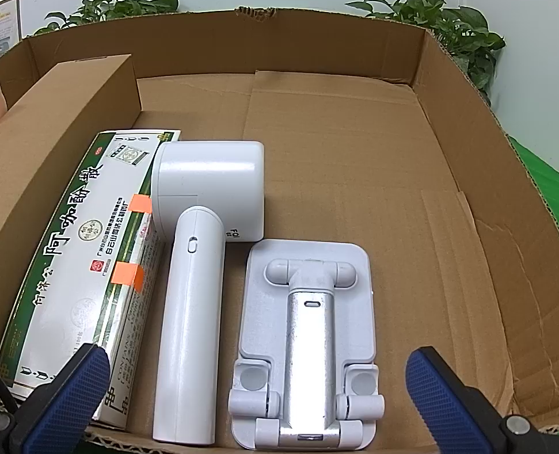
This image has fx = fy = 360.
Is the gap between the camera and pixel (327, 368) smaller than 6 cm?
no

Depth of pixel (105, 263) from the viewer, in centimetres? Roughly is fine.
15 cm

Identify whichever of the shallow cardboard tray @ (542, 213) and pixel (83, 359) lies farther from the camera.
the shallow cardboard tray @ (542, 213)

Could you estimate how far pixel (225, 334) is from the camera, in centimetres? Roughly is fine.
16 cm

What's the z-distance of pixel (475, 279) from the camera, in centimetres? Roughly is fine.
19 cm

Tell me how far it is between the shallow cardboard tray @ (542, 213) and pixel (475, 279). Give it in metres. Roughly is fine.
0.07 m

